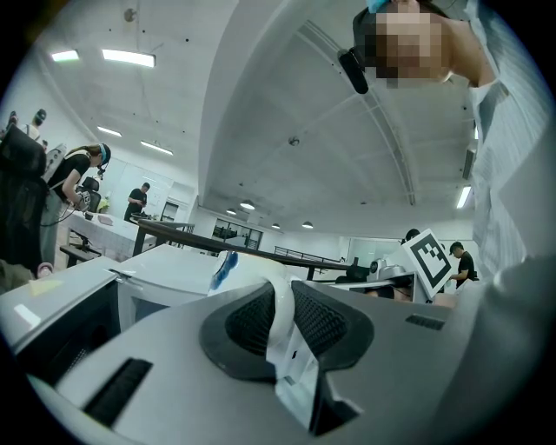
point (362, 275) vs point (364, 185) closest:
point (362, 275)
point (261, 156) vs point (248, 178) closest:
point (261, 156)
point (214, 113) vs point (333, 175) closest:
point (214, 113)
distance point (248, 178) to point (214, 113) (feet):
11.8
